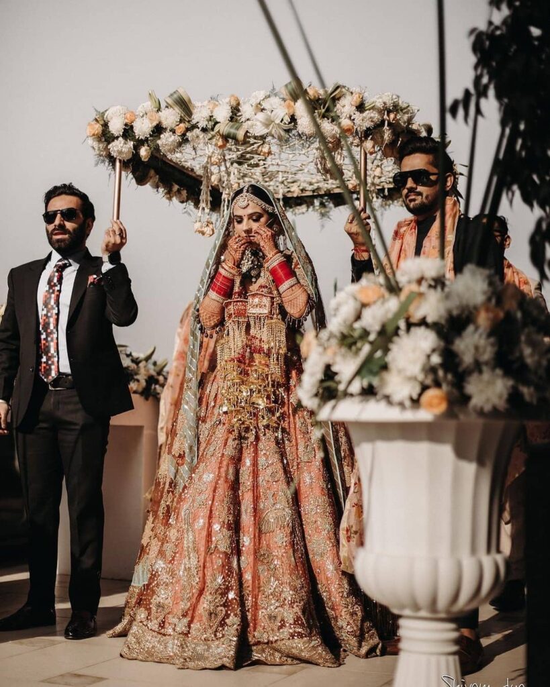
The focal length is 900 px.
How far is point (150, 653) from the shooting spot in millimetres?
3652

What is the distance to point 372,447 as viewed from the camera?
2.23m

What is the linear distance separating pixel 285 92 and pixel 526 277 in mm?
1564

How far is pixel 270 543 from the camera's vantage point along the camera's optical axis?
3801mm

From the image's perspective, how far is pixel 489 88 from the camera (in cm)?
225

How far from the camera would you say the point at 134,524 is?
231 inches

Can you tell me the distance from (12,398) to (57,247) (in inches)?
30.9

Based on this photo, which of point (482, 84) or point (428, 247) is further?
point (428, 247)

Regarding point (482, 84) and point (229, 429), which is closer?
point (482, 84)

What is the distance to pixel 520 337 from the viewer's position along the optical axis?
6.74 feet

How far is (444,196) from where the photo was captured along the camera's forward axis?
2223 millimetres

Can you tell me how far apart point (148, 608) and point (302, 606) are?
663mm

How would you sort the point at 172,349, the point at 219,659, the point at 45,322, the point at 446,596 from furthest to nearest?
1. the point at 172,349
2. the point at 45,322
3. the point at 219,659
4. the point at 446,596

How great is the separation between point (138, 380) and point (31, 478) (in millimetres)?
1781

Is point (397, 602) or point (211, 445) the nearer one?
point (397, 602)

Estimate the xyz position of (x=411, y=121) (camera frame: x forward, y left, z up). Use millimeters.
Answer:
(4590, -702, 1140)

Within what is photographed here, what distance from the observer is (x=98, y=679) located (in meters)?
3.39

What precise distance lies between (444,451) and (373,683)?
60.3 inches

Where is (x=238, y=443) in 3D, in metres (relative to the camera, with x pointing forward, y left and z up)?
(4.00, 0.16, -0.45)

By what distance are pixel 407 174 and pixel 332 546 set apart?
1.64m

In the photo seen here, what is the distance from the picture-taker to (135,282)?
24.1 ft

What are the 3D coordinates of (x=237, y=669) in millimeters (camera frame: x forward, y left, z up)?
(3523, 148, -1282)

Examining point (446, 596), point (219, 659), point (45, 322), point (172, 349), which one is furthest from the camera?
point (172, 349)
